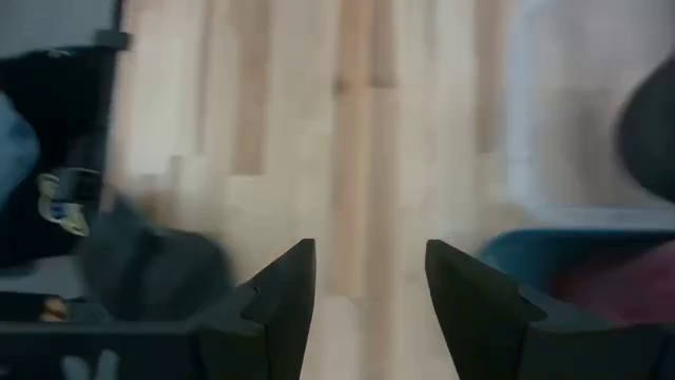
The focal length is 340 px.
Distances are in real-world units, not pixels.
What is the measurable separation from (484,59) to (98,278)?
556mm

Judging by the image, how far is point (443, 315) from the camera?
0.090 m

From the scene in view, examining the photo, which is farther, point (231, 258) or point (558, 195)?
point (231, 258)

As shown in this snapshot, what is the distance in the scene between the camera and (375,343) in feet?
1.316

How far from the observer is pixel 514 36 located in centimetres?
41.9

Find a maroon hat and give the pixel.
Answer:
[623, 287]

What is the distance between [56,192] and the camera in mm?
422

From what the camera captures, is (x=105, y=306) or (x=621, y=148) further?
(x=105, y=306)

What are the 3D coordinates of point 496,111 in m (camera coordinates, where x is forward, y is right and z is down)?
(0.412, 0.191, -0.097)

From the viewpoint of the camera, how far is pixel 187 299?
1.259ft

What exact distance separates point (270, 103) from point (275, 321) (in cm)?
42.4

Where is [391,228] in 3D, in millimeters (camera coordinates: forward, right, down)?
(414, 65, 44)

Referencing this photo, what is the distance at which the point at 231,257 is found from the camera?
0.437m

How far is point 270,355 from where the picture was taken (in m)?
0.060

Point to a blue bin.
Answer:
[548,248]

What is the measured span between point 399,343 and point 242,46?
43.4cm

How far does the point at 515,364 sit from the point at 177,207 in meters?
0.465

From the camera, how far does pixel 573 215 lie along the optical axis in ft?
1.266
